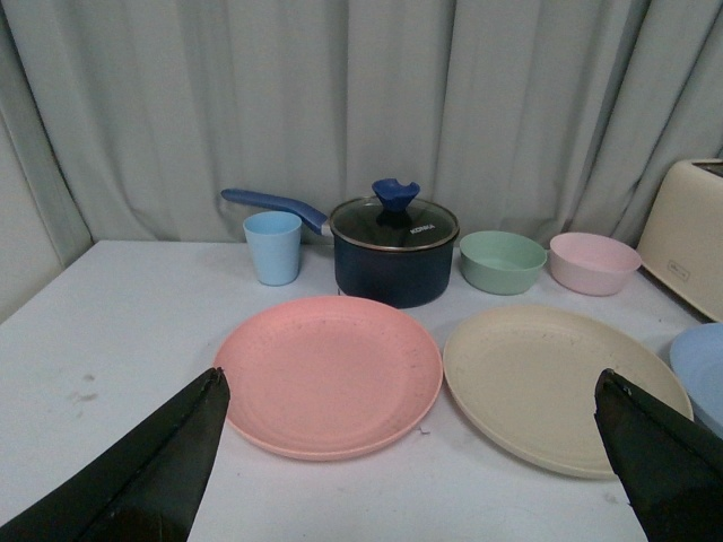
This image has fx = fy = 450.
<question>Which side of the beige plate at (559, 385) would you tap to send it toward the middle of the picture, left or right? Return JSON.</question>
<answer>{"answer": "right"}</answer>
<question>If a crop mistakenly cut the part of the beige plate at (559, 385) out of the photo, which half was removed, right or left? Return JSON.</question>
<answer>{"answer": "right"}</answer>
